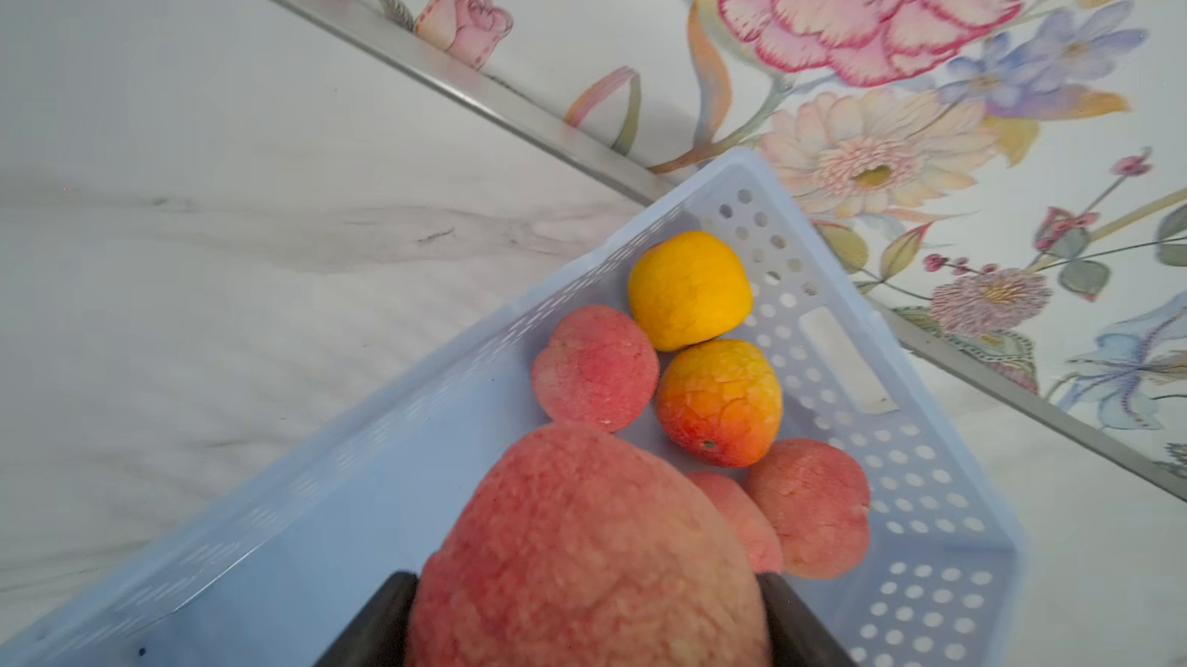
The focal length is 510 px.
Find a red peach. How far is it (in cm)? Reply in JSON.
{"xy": [589, 635], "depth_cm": 6.9}
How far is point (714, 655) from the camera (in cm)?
7.1
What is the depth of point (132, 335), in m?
0.204
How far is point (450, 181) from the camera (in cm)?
28.5
